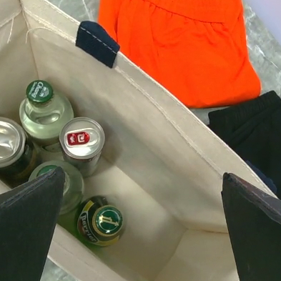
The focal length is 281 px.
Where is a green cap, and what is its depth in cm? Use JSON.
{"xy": [39, 91], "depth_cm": 29.1}
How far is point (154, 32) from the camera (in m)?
0.518
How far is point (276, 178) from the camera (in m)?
0.496
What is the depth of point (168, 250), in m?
0.441
